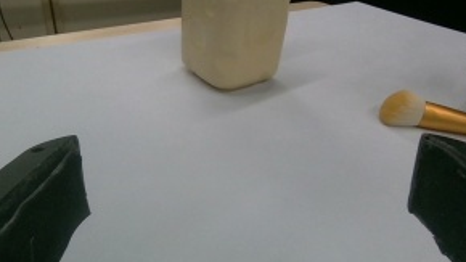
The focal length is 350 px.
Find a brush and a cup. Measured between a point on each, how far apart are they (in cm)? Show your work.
Brush: at (447, 119), depth ~ 28.7 cm
Cup: at (237, 18), depth ~ 28.5 cm
Offset across the image ~ 19.4 cm
Depth offset = 28.7 - 28.5 = 0.2 cm
Distance = sqrt(offset across the image**2 + depth offset**2) = sqrt(19.4**2 + 0.2**2) = 19.4 cm
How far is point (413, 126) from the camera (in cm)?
29.6
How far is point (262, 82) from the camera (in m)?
0.35
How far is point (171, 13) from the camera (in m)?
1.73
